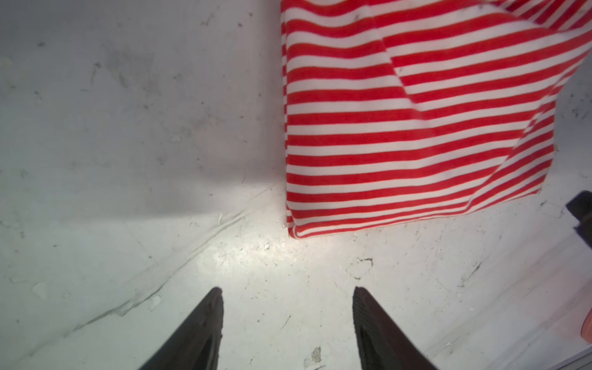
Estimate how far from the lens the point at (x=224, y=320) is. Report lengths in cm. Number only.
14.9
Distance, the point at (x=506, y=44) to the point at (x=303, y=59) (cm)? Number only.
10.6
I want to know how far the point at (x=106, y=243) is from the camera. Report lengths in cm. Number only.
11.6
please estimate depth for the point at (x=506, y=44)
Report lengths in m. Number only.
0.106
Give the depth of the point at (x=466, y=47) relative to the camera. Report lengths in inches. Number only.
4.2
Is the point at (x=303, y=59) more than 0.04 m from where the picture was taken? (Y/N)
Y
